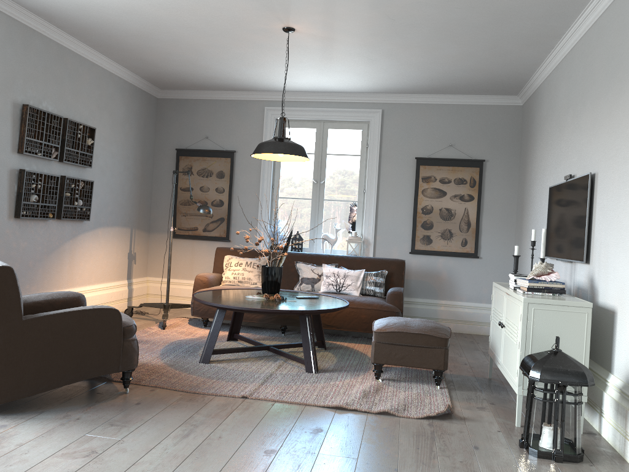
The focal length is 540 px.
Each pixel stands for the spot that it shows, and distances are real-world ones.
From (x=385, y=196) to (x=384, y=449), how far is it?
13.4ft

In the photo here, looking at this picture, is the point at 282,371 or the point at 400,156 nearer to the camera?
the point at 282,371

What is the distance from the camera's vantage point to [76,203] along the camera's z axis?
5.31m

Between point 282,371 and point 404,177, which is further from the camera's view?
point 404,177

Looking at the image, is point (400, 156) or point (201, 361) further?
point (400, 156)

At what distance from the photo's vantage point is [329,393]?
11.7 feet

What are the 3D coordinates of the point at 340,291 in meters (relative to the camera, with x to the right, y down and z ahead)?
(0.27, 0.60, 5.60)

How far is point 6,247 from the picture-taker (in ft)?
14.8

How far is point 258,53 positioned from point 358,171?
1.99m

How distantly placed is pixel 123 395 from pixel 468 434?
6.70ft

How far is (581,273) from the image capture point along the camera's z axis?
3797 mm

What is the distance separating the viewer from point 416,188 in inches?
251

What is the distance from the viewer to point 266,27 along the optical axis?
4532 mm

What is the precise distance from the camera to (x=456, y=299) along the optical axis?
20.8 feet

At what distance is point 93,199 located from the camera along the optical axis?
571 cm

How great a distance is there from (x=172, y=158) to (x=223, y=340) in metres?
2.88

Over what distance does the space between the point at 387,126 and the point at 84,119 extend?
335 centimetres

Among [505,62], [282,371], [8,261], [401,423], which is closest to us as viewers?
[401,423]

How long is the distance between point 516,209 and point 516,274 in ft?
8.71

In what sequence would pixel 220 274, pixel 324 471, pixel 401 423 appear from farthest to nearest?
pixel 220 274 > pixel 401 423 > pixel 324 471

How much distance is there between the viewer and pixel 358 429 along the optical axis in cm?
298

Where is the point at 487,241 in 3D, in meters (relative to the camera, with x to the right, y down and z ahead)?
(1.99, 0.11, 6.28)

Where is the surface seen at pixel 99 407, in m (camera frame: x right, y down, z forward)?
(-1.22, 0.99, 3.09)
